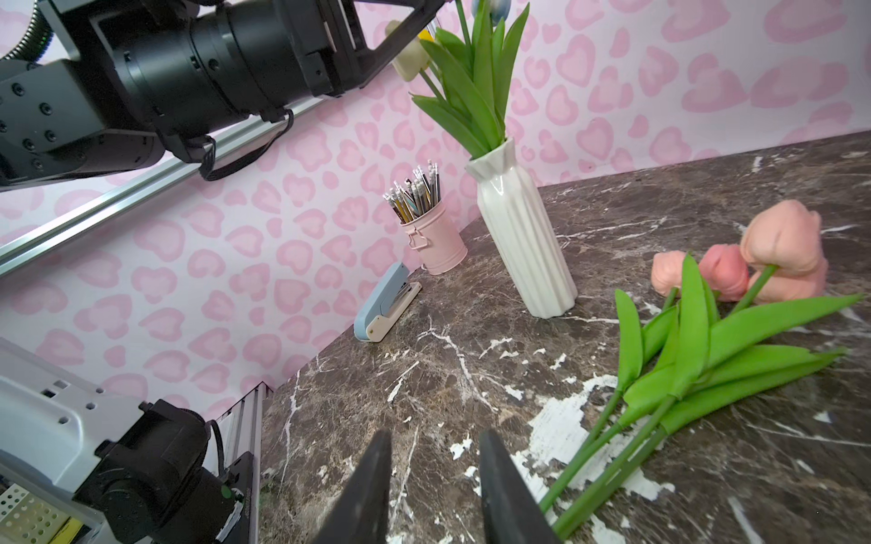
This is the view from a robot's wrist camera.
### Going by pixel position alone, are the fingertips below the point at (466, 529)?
no

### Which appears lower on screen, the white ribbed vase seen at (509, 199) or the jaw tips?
the jaw tips

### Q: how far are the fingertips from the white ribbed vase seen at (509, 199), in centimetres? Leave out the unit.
23.4

